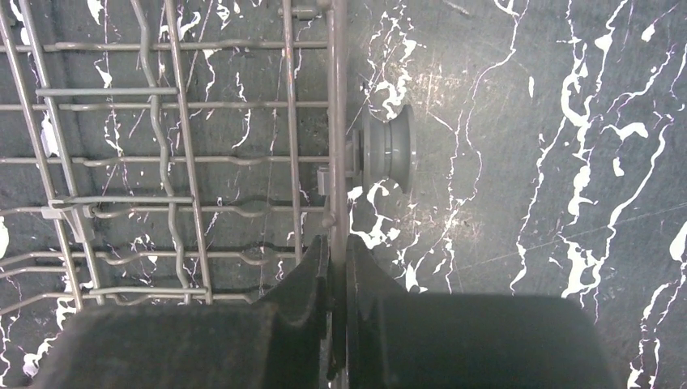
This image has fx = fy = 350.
For this image, determine the depth of the point at x=244, y=344. -> ~3.1 centimetres
What's the depth to the point at x=389, y=31? -> ~17.5 centimetres
What's the camera depth reading for the point at x=13, y=143? -> ~19.6 centimetres
distance camera the point at x=353, y=211 -> ~20.5 centimetres
From where the camera stands, is the point at x=639, y=364 or the point at x=42, y=77 closer? -> the point at x=42, y=77
The point at x=639, y=364 and the point at x=490, y=235: distance? -> ~14.4 centimetres
